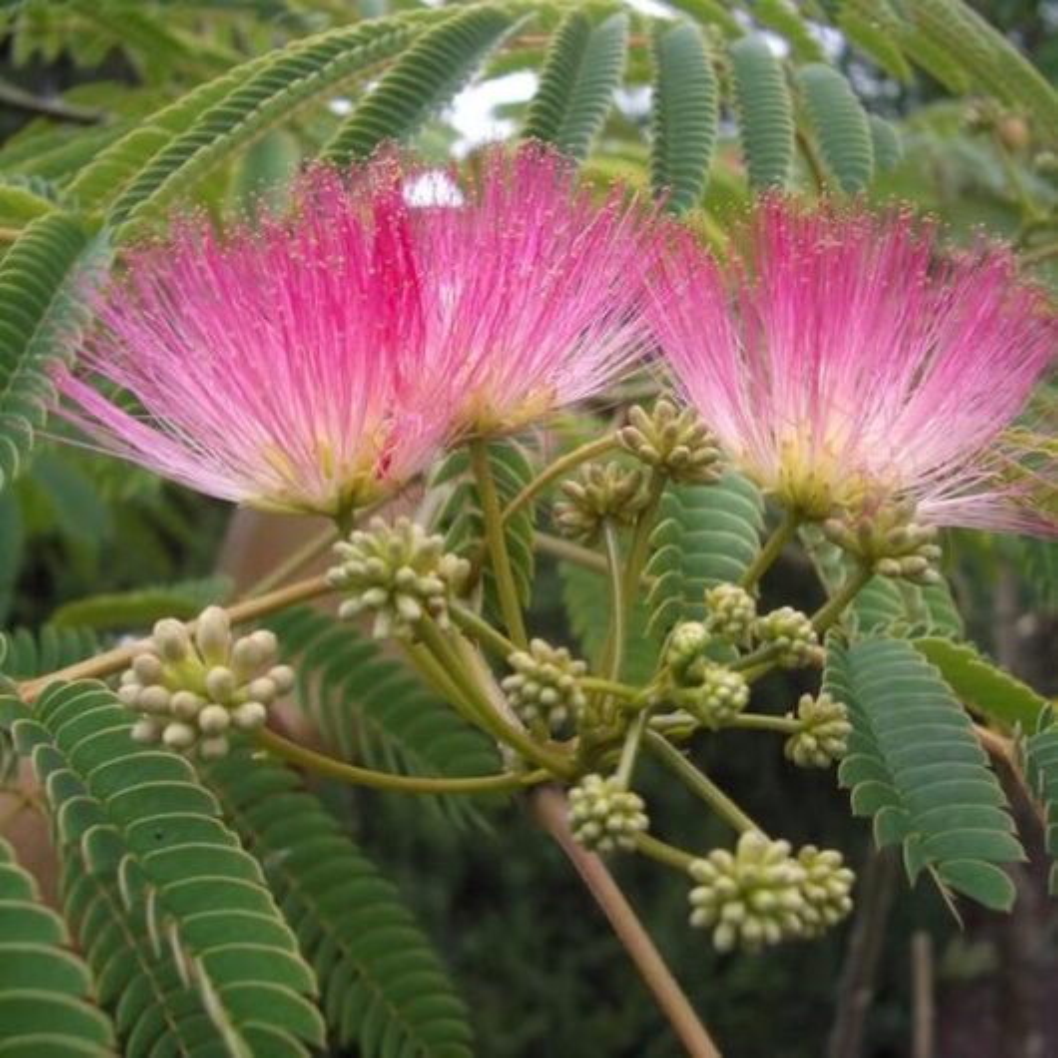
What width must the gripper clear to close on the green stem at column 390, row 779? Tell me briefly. About 0.002 metres across.
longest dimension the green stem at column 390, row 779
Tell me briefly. Best guess, 0.037 metres.
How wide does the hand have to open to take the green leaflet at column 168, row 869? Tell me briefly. roughly 0.020 metres
